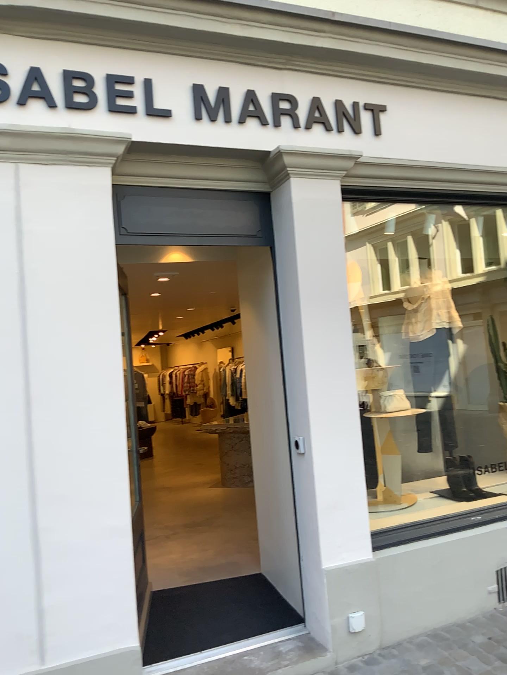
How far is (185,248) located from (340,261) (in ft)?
2.88

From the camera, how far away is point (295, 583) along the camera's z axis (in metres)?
3.17

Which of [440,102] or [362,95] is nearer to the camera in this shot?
[362,95]

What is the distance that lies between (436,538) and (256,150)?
2367 millimetres

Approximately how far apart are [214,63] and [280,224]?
892 mm

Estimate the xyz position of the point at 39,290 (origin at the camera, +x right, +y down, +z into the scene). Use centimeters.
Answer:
(-95, -20, 249)

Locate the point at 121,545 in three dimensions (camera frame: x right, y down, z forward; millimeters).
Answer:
(-600, 950, 2537)

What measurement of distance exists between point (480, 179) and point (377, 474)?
2.03 metres

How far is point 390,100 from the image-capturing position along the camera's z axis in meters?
3.29

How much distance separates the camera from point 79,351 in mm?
2529

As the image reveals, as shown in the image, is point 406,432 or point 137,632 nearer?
point 137,632

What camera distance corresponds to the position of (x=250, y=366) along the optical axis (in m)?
3.61

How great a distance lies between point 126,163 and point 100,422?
130cm

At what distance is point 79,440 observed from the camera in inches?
98.4

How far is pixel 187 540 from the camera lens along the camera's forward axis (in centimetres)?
476

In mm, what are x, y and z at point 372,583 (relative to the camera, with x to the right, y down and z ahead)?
(622, 1307, 2969)

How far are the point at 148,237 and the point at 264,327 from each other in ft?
3.10

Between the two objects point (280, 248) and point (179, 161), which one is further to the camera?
point (280, 248)

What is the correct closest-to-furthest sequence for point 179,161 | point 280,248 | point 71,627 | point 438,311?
point 71,627 < point 179,161 < point 280,248 < point 438,311

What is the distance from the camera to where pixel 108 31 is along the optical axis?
8.66ft

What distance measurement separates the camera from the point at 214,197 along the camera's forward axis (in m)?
3.09

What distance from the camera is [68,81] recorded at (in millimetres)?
2609

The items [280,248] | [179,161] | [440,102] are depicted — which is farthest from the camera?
[440,102]
